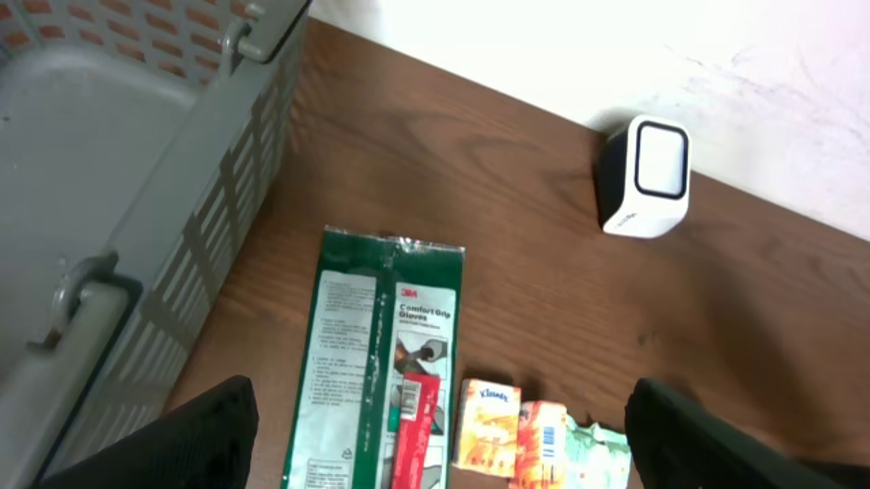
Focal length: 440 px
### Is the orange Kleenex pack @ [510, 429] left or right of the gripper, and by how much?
6.3 centimeters right

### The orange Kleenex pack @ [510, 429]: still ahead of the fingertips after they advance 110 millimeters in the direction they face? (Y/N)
Y

